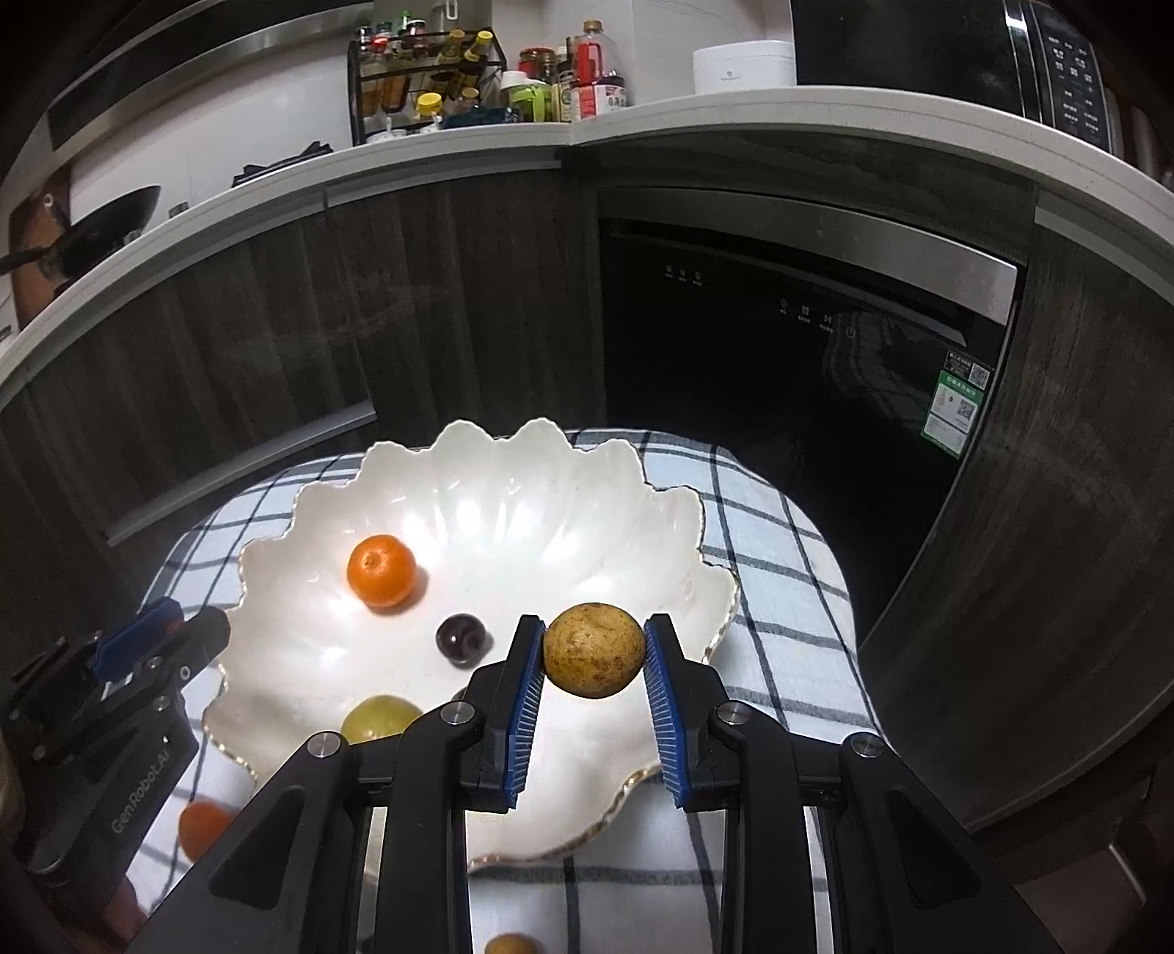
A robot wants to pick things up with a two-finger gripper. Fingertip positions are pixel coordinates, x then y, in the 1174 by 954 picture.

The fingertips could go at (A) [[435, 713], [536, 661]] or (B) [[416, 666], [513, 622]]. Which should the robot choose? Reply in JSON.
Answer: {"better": "B", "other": "misses"}

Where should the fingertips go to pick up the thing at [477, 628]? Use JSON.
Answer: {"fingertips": [[409, 644], [527, 647]]}

